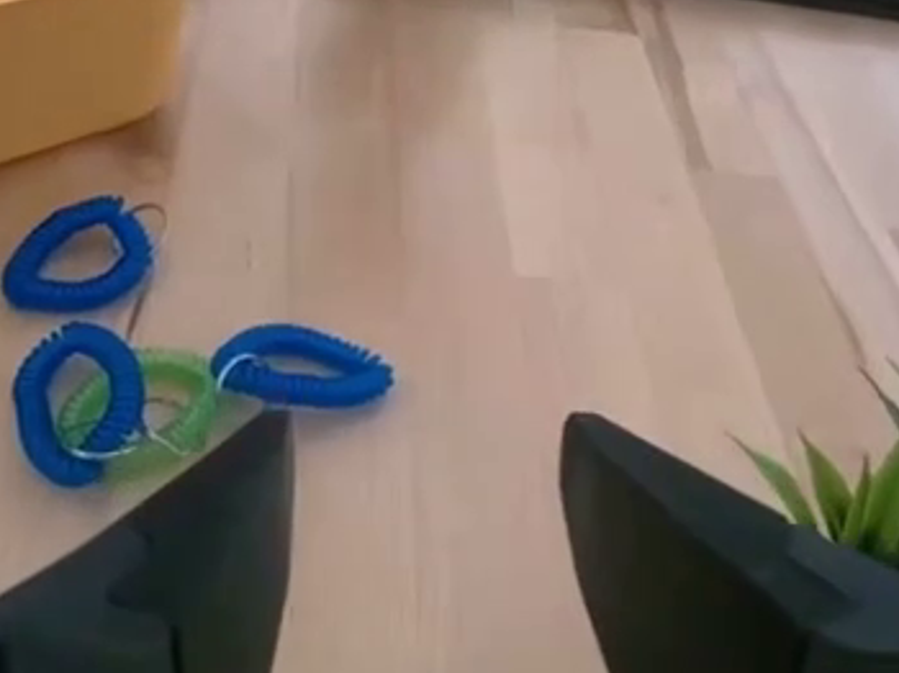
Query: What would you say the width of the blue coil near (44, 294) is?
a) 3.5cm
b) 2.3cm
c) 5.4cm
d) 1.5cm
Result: c)
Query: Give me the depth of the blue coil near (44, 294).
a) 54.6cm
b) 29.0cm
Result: b)
